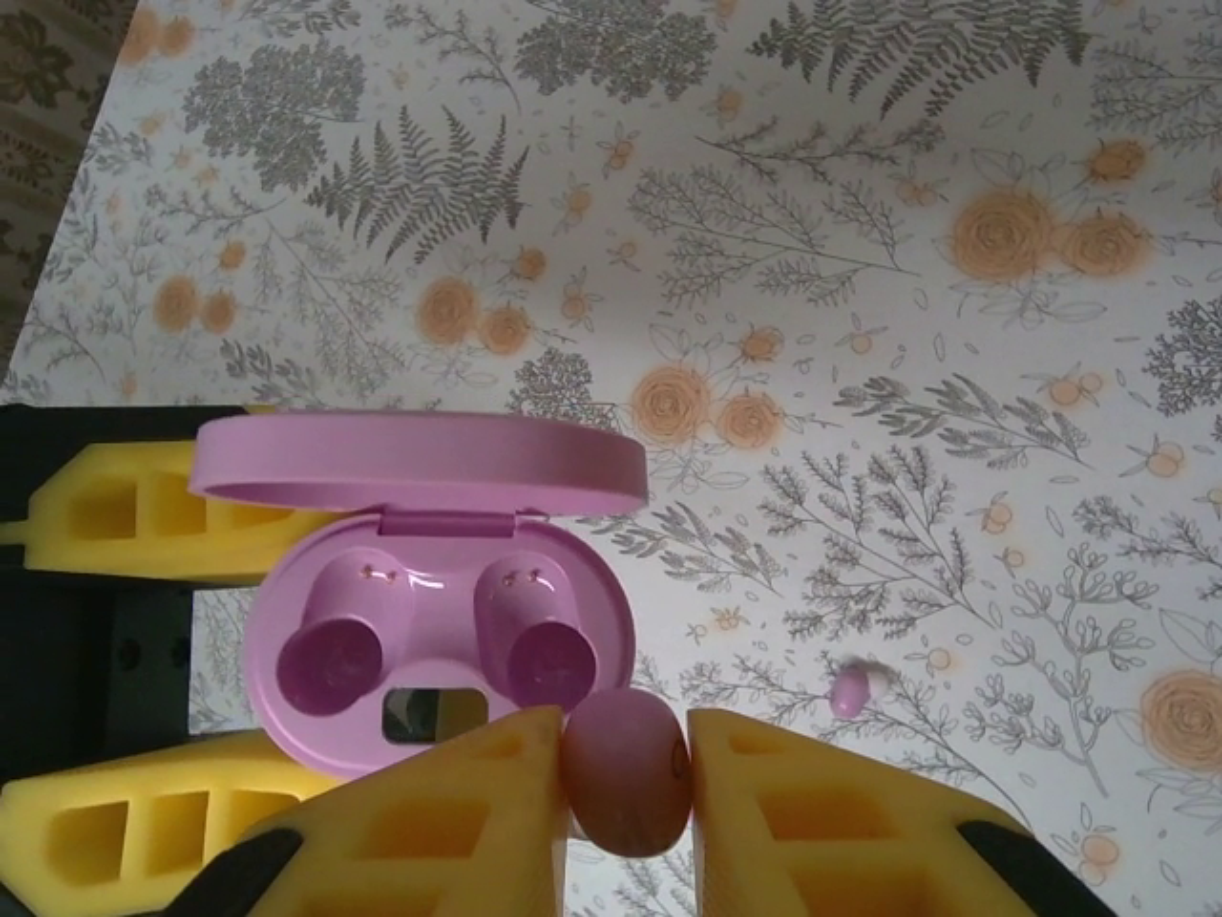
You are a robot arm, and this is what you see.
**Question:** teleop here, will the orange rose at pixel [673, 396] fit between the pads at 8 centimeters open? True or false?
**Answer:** True

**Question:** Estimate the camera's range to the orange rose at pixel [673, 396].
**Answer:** About 38.4 centimeters

